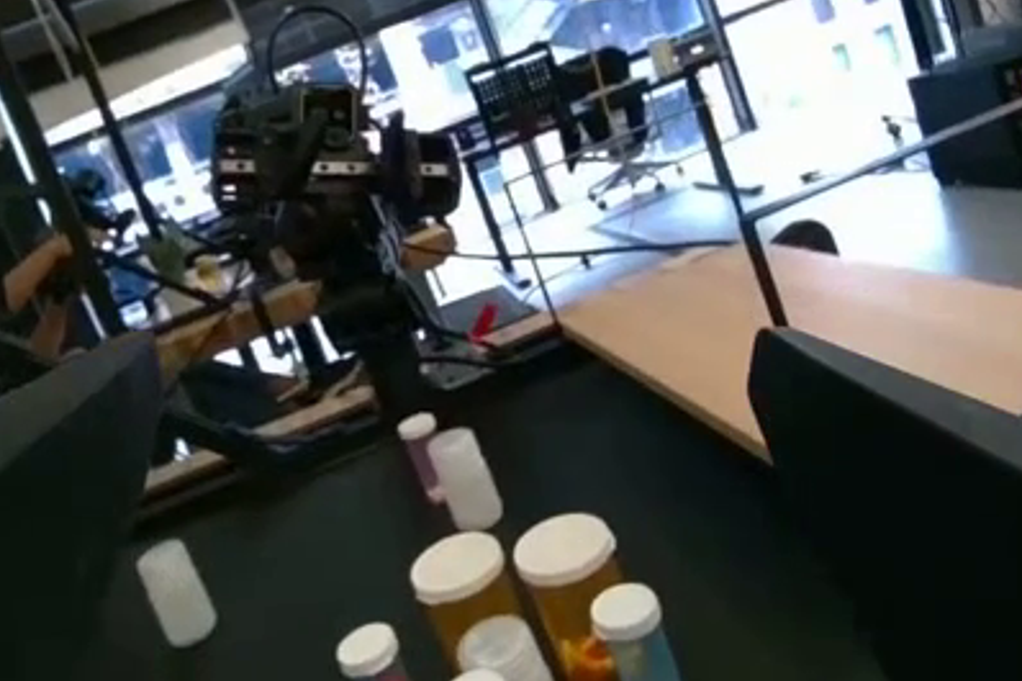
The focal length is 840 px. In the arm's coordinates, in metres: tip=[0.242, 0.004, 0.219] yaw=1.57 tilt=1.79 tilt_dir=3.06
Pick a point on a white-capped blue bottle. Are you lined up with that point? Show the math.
White-capped blue bottle: pixel (625, 612)
Where the gripper would land, going straight down: below the picture
Offset right in the picture ≈ 0.021 m
Offset up in the picture ≈ 0.193 m
Picture right, in the arm's axes = (cos(yaw), sin(yaw)) = (cos(1.57), sin(1.57)) = (0.001, 1.000)
Picture up, in the arm's axes = (-sin(yaw), cos(yaw)) = (-1.000, 0.001)
Move = offset right × picture right + offset up × picture up = 0.021 × (0.001, 1.000) + 0.193 × (-1.000, 0.001) = (-0.193, 0.021) m
New position = tip + move = (0.242, 0.004) + (-0.193, 0.021) = (0.049, 0.025) m
Distance to move = √((-0.193)² + 0.021²) = 0.194 m
Lined up (within 0.02 m)? 0.194 ≥ 0.02, so no
